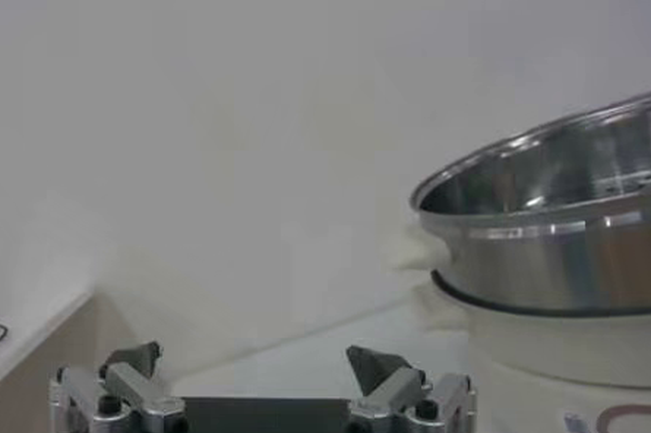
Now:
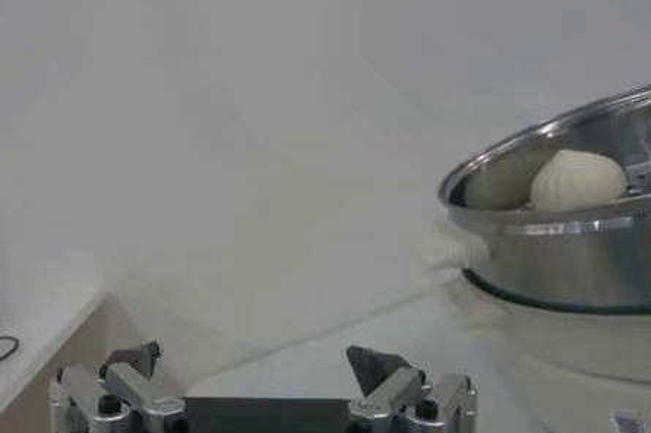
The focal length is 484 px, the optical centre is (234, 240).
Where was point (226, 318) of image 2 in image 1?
[212, 316]
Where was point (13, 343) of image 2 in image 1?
[3, 330]
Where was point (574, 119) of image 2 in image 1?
[546, 133]
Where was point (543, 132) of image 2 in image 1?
[515, 145]
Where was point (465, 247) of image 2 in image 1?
[429, 250]
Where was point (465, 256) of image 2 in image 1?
[429, 258]
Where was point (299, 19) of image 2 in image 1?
[292, 28]
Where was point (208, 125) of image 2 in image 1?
[202, 127]
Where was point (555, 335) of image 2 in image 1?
[510, 337]
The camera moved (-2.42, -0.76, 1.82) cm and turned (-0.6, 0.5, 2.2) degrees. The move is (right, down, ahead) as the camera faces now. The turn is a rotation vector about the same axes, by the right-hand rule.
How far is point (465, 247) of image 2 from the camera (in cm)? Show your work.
In image 1: (429, 250)
Lens distortion: small
Without the rotation = (429, 250) rotated by (0.6, -0.5, -2.2) degrees = (424, 238)
Shift in x = 424 - 465 = -41 px
Pixels from centre = 424 - 234 = 190 px
Depth = (focal length * move right - pixels from centre * move ahead) / shift = (484 * (-2.42) - 190 * 1.82) / (-41) = (-1171.28 - 345.8) / (-41) = -1517.08 / (-41) = 37.0 cm
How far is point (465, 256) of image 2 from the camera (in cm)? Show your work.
In image 1: (429, 258)
Lens distortion: small
Without the rotation = (429, 258) rotated by (0.6, -0.5, -2.2) degrees = (425, 245)
Shift in x = 425 - 465 = -40 px
Pixels from centre = 425 - 234 = 191 px
Depth = (focal length * move right - pixels from centre * move ahead) / shift = (484 * (-2.42) - 191 * 1.82) / (-40) = (-1171.28 - 347.62) / (-40) = -1518.9 / (-40) = 38.0 cm
